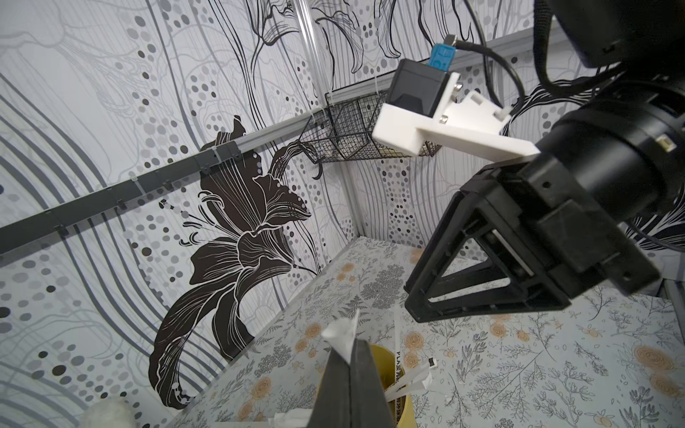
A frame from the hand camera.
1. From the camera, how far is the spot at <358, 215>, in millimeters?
~874 mm
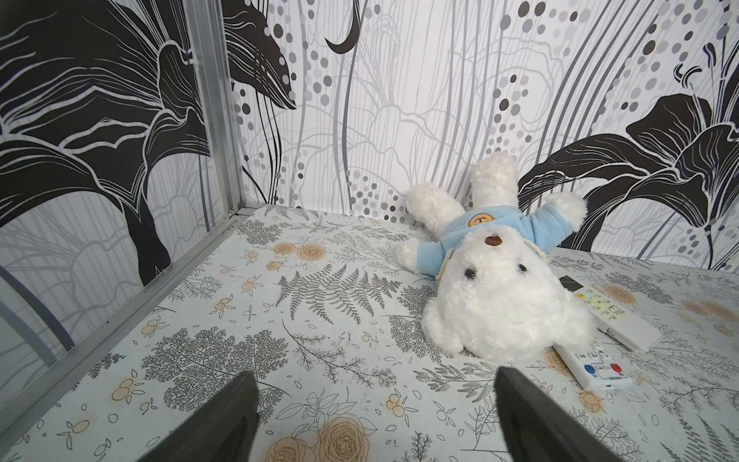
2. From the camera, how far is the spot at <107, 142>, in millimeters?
~281 mm
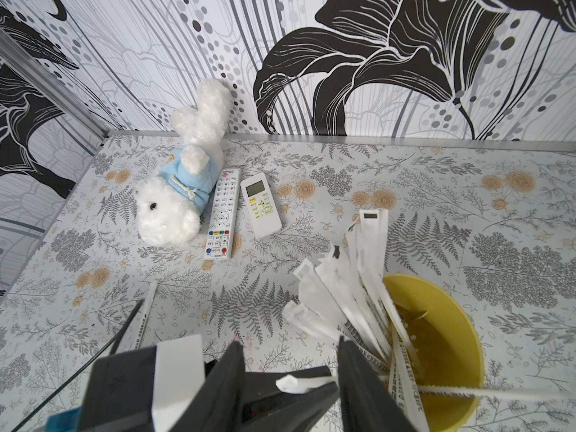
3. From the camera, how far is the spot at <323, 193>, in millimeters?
~460 mm
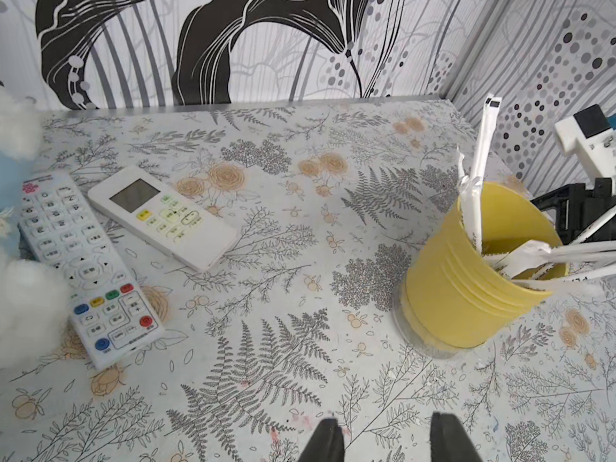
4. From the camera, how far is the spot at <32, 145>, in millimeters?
~277 mm
